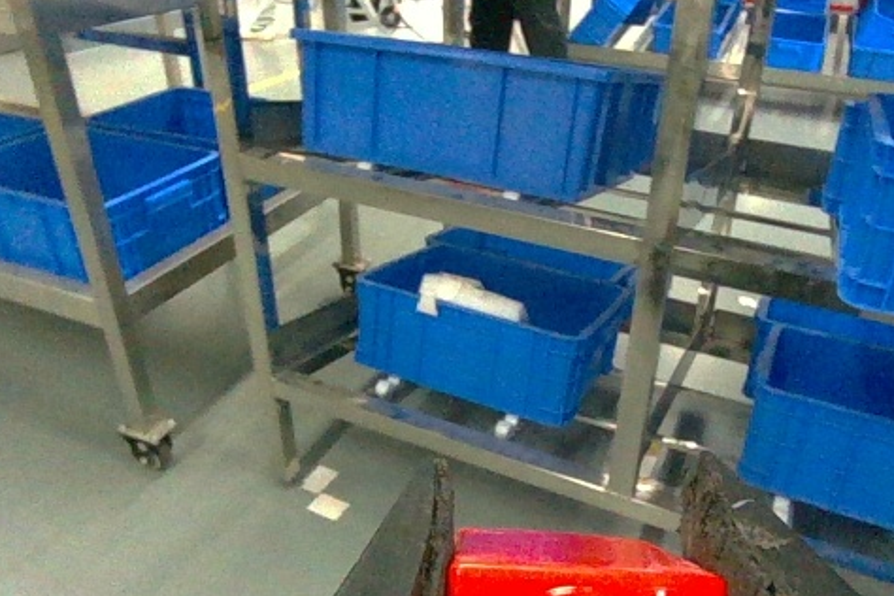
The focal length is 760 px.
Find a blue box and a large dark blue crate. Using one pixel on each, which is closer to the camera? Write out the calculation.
Blue box: pixel (534, 368), depth ≈ 123.3 cm
Large dark blue crate: pixel (161, 185), depth ≈ 140.5 cm
Depths: 123.3 < 140.5
Closer to the camera: blue box
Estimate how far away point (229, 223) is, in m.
1.597
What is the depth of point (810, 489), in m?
1.120
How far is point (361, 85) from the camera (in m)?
1.075
